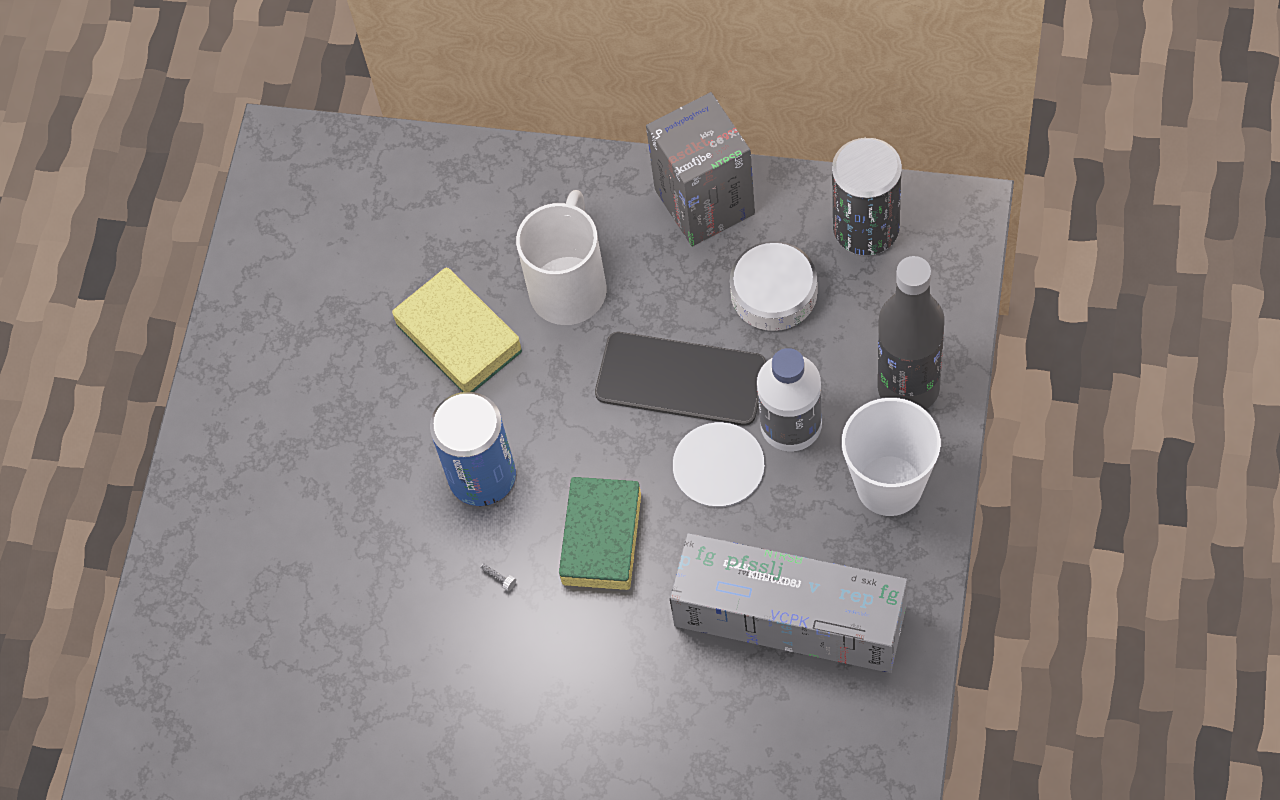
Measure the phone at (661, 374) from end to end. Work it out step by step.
Real size ≈ 15.4 cm
Opposite edges: (601, 365), (757, 390)
Size in pixels = √((757 − 601)² + (390 − 365)²) = 158 px
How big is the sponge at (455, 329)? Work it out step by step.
Real size ≈ 11.6 cm
Opposite edges: (417, 291), (497, 371)
Size in pixels = √((497 − 417)² + (371 − 291)²) = 113 px
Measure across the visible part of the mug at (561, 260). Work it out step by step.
Real size ≈ 12.1 cm
Opposite edges: (548, 205), (576, 323)
Size in pixels = √((576 − 548)² + (323 − 205)²) = 121 px
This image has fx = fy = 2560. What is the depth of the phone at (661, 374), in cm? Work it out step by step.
Distance from the camera = focal length × real size / size in pixels = 2560 × 15.4 / 158 = 249.5 cm
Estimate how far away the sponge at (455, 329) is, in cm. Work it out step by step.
Distance from the camera = focal length × real size / size in pixels = 2560 × 11.6 / 113 = 262.8 cm
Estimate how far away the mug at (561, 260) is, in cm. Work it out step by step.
Distance from the camera = focal length × real size / size in pixels = 2560 × 12.1 / 121 = 256.0 cm
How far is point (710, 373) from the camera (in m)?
2.478
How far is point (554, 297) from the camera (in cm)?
247.2
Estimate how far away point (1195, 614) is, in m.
3.281
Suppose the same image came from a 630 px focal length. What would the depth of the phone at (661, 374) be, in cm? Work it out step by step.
Distance from the camera = focal length × real size / size in pixels = 630 × 15.4 / 158 = 61.4 cm
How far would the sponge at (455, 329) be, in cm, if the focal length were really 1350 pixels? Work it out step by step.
Distance from the camera = focal length × real size / size in pixels = 1350 × 11.6 / 113 = 138.6 cm
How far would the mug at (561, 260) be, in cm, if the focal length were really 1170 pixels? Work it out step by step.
Distance from the camera = focal length × real size / size in pixels = 1170 × 12.1 / 121 = 117.0 cm
